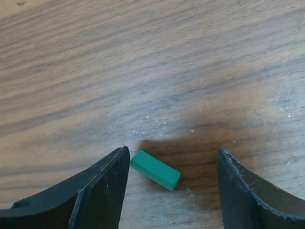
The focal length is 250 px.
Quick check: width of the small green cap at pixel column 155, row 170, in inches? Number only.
0.5
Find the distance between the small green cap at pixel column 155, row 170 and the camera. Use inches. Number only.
5.8
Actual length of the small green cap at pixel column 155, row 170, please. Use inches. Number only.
1.2
